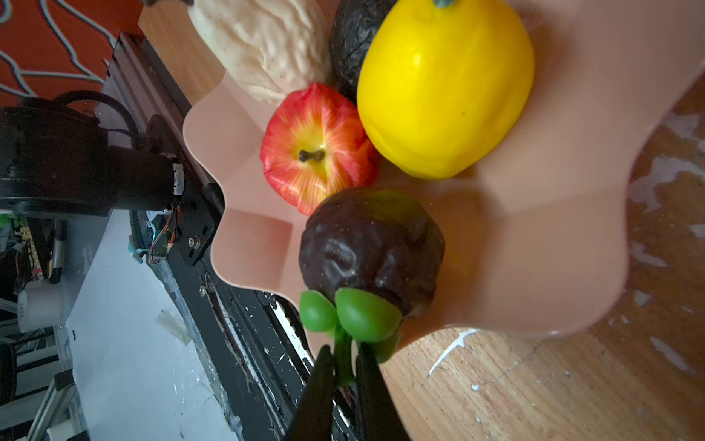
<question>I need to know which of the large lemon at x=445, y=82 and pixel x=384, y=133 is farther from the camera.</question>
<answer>Pixel x=384, y=133 is more distant.</answer>
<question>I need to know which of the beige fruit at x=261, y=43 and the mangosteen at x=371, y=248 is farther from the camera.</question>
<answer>The beige fruit is more distant.</answer>
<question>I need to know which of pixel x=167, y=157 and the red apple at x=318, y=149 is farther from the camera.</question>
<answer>Pixel x=167, y=157 is more distant.</answer>
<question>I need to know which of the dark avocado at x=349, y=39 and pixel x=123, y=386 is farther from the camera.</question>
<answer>Pixel x=123, y=386 is more distant.</answer>
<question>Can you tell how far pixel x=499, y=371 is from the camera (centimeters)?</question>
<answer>Roughly 15.0 centimeters.</answer>
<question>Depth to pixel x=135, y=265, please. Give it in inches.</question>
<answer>Depth: 14.1 inches.</answer>
